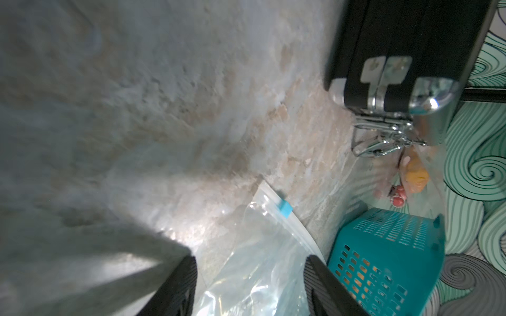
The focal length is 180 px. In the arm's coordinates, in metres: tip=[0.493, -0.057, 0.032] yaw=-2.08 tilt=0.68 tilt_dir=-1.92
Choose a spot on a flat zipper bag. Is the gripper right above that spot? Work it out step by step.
Flat zipper bag: pixel (263, 246)
Spot straight below the gripper: (226, 234)
Offset right in the picture ≈ 0.033 m
Offset up in the picture ≈ -0.031 m
Picture right, in the arm's axes = (cos(yaw), sin(yaw)) = (cos(-2.08), sin(-2.08)) = (-0.487, -0.873)
Picture up, in the arm's axes = (-sin(yaw), cos(yaw)) = (0.873, -0.487)
Move = offset right · picture right + offset up · picture up = 0.033 · (-0.487, -0.873) + (-0.031) · (0.873, -0.487) = (-0.043, -0.014) m
Goal = tip + move = (0.493, -0.057) + (-0.043, -0.014) = (0.450, -0.071) m
Length of the move = √((-0.043)² + (-0.014)²) = 0.045 m
Lined up (within 0.02 m)? 0.045 ≥ 0.02, so no
